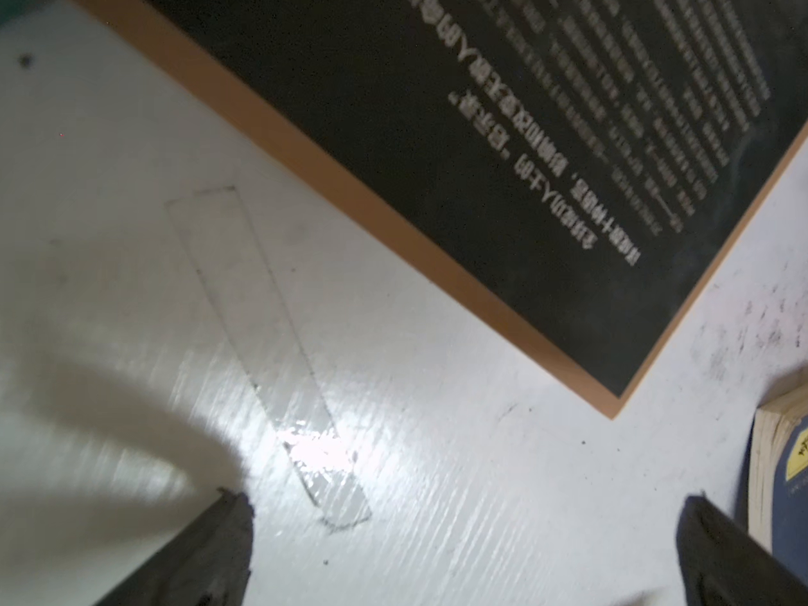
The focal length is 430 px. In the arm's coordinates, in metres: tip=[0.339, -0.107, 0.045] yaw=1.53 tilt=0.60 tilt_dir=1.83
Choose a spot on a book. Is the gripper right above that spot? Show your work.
Book: pixel (484, 90)
Spot straight below the gripper: (406, 439)
Error right in the image ≈ 0.013 m
Error up in the image ≈ 0.084 m
Image right, in the arm's axes = (cos(yaw), sin(yaw)) = (cos(1.53), sin(1.53)) = (0.041, 0.999)
Image up, in the arm's axes = (-sin(yaw), cos(yaw)) = (-0.999, 0.041)
Move = error right · image right + error up · image up = 0.013 · (0.041, 0.999) + 0.084 · (-0.999, 0.041) = (-0.083, 0.016) m
Goal = tip + move = (0.339, -0.107) + (-0.083, 0.016) = (0.256, -0.091) m
Distance to move = √((-0.083)² + 0.016²) = 0.085 m
Lined up (within 0.02 m)? 0.085 ≥ 0.02, so no
